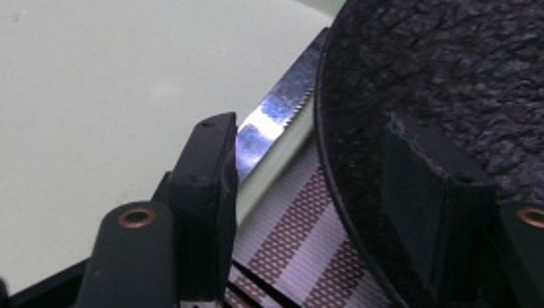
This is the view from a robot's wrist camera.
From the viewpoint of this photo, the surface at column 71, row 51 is 199mm away.
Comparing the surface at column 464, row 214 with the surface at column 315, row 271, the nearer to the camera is the surface at column 464, row 214.
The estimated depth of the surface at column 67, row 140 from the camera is 176mm.
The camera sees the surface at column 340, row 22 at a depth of 161mm.
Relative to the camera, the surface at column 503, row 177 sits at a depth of 142mm.
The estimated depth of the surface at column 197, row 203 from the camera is 74mm.
